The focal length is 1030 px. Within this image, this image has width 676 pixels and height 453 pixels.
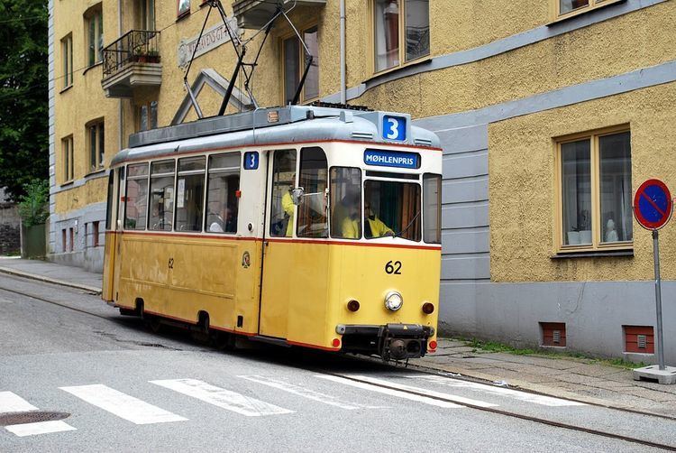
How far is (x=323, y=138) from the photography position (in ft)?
40.9

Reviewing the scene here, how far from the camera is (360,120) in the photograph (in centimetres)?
1278

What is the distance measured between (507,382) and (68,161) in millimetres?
25246

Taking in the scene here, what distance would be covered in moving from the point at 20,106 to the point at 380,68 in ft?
96.7

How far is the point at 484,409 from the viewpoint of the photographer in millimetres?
9828

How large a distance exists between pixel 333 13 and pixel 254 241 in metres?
8.31

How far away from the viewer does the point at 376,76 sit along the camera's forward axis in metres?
18.8

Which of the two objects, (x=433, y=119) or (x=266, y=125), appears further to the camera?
(x=433, y=119)

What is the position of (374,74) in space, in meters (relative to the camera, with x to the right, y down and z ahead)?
(0.68, -2.82, 19.17)

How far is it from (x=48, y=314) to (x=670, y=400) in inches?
432

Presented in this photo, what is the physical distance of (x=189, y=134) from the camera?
15.5 metres

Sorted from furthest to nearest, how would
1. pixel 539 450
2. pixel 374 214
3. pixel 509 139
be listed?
pixel 509 139, pixel 374 214, pixel 539 450

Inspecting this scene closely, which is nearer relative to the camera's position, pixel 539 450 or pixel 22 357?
pixel 539 450

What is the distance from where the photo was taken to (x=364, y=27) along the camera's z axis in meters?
19.4

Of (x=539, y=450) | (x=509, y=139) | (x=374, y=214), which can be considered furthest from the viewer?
(x=509, y=139)

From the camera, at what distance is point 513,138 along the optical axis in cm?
1594

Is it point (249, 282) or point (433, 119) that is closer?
point (249, 282)

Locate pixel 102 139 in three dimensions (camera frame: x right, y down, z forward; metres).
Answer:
(-7.34, -2.71, 32.19)

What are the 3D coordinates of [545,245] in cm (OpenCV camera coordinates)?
(308, 29, 1530)

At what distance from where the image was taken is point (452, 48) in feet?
56.2

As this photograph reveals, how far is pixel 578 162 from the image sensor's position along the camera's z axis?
49.6ft

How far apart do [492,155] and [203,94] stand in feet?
38.2

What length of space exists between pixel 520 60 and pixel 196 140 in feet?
16.7
